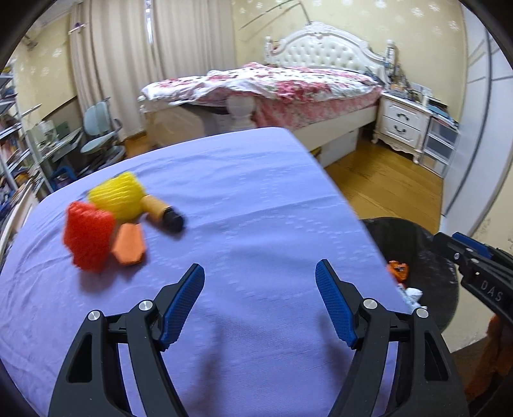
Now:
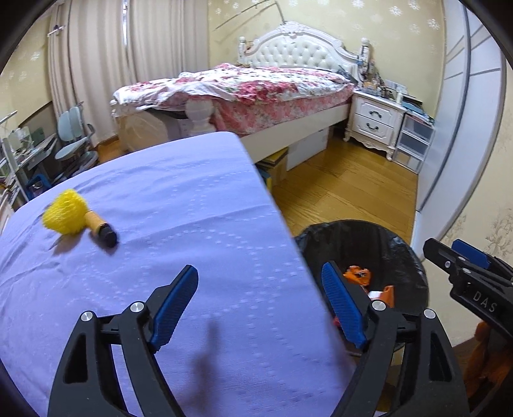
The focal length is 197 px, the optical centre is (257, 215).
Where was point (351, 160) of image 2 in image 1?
[380, 162]
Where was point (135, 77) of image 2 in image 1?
[162, 74]
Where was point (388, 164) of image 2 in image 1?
[415, 167]
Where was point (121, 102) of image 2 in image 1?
[151, 97]
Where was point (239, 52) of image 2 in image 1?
[266, 51]
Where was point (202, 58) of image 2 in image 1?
[229, 57]
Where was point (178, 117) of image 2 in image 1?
[217, 113]
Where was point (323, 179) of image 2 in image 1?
[353, 180]
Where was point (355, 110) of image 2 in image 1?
[383, 112]
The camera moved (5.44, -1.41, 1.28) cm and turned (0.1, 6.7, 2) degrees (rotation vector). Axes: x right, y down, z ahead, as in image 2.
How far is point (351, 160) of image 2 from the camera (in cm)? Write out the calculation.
Match in image 1: (380, 162)
Lens distortion: too large to triangulate
Estimated depth ≈ 150.0 cm
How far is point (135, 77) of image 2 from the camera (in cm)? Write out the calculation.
Match in image 1: (162, 74)
Lens distortion: too large to triangulate
Estimated depth ≈ 178.5 cm
